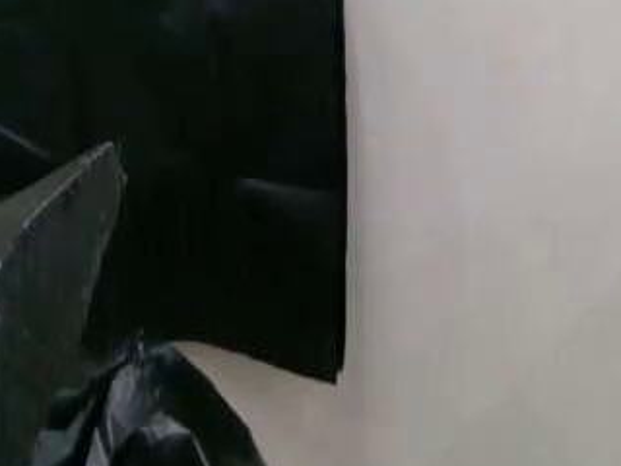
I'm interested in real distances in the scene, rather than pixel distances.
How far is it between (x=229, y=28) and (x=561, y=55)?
25.1cm

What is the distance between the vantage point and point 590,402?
1.819 ft

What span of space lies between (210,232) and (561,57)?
0.945ft

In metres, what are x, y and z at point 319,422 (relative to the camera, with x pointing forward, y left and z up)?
(0.584, -0.008, -0.126)

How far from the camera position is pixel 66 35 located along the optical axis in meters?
0.464

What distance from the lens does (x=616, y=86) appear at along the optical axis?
474mm

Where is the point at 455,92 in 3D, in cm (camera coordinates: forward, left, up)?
(48.6, -11.3, 8.3)

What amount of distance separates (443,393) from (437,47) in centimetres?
22.8

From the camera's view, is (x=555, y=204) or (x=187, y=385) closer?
(x=187, y=385)

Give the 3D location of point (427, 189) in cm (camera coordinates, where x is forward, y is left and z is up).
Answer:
(51.0, -9.5, 2.7)

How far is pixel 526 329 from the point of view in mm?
539

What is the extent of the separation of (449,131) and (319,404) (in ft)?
0.717

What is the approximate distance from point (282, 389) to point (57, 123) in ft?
0.836

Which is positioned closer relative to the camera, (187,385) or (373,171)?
(187,385)

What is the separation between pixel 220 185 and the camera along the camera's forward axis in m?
0.483

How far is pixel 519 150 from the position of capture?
49.5cm

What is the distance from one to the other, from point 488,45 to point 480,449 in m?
0.271

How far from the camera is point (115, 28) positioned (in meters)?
0.462

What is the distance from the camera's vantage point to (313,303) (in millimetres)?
494

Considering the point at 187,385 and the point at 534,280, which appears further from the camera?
the point at 534,280

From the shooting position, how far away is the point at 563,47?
46.9 cm
